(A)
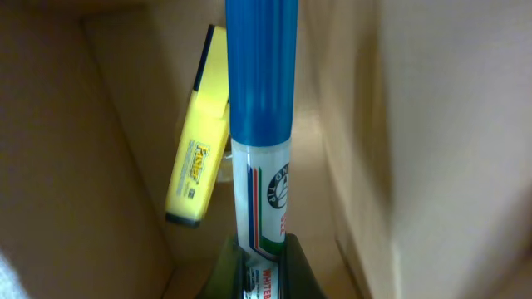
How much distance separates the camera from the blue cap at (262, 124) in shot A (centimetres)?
6.4
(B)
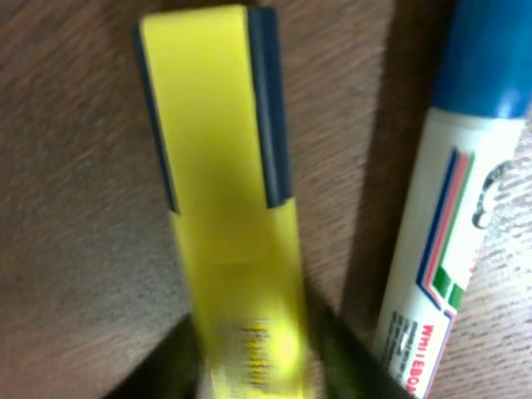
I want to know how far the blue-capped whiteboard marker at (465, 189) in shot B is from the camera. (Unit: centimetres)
6.2
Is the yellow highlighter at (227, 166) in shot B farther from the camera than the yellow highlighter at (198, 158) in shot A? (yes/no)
no
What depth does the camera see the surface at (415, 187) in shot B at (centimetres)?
6.9
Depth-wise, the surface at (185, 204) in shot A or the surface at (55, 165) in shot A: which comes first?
surface at (55, 165) in shot A
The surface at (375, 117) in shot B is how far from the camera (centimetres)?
7.1
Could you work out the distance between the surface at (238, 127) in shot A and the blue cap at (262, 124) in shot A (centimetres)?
0.6
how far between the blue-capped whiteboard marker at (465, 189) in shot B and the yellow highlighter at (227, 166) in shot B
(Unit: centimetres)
4.1
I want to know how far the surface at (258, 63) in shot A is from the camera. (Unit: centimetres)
5.9
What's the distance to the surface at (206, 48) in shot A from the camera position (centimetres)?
12.9
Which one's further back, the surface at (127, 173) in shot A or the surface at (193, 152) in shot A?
surface at (127, 173) in shot A
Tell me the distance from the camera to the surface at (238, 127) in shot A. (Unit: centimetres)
6.6
